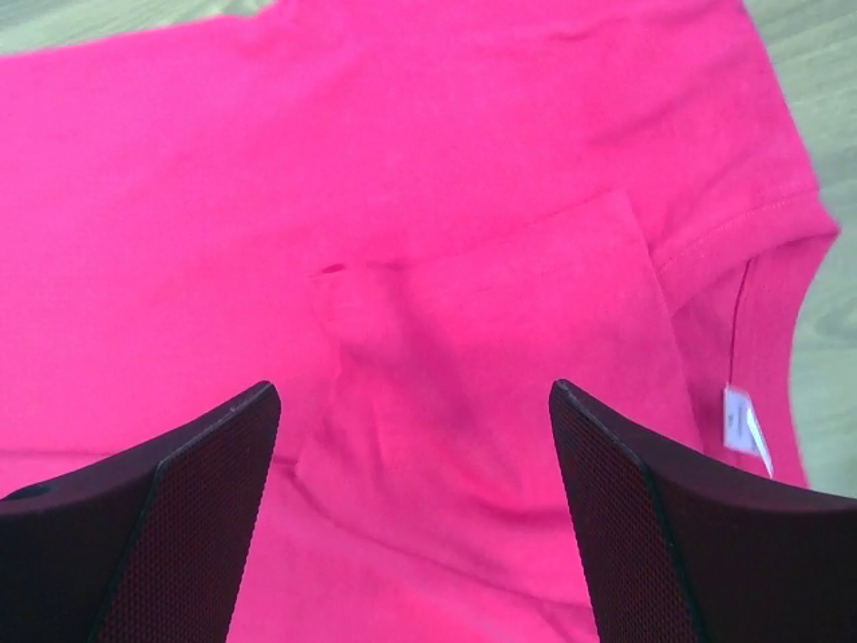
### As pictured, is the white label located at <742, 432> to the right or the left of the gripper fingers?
right

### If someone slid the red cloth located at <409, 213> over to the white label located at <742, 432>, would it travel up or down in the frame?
down

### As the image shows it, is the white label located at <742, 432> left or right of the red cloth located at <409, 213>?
right

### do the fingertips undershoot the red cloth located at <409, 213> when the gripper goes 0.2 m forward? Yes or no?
no

